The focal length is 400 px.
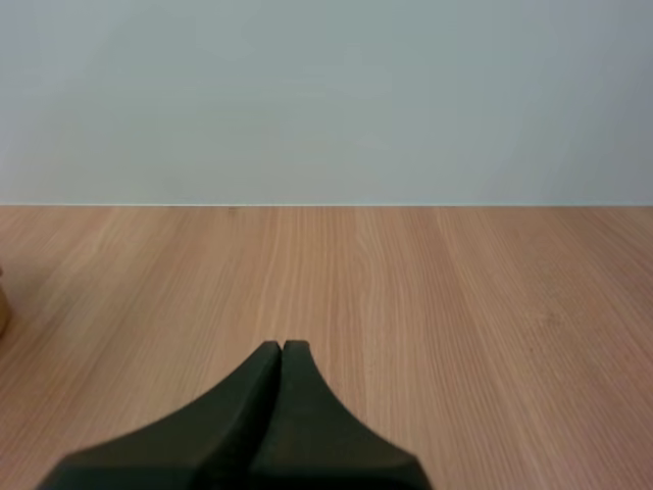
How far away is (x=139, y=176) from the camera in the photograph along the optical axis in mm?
411

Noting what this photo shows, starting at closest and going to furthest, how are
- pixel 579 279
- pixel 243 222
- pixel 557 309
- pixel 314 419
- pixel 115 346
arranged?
pixel 314 419 < pixel 115 346 < pixel 557 309 < pixel 579 279 < pixel 243 222

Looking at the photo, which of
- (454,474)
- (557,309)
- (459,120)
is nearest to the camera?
(454,474)

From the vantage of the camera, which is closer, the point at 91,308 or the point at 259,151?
the point at 91,308

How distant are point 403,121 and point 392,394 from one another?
24.7 centimetres

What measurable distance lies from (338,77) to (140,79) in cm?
17.7

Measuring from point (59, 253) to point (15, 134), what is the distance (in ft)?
0.428

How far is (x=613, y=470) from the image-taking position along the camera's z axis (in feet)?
0.679

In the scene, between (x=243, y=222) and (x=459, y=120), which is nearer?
(x=459, y=120)

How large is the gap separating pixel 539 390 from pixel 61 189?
48.0 cm

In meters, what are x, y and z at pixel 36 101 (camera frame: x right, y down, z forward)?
(-0.272, -0.137, 0.363)

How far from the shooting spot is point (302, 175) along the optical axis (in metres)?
0.406

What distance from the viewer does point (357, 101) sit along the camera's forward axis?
1.183 ft

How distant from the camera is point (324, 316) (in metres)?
0.298

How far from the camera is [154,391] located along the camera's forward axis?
0.813 feet

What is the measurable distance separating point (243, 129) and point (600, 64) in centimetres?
32.2

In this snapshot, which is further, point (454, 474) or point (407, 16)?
point (407, 16)

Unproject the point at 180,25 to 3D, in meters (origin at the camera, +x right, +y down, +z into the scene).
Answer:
(-0.123, -0.185, 0.324)

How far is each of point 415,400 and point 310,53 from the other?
0.937 ft

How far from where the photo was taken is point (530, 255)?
355 millimetres

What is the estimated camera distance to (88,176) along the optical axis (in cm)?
41.1

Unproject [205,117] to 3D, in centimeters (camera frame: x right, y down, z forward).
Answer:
(-11.6, -12.4, 37.1)

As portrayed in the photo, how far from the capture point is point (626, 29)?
32.2 cm
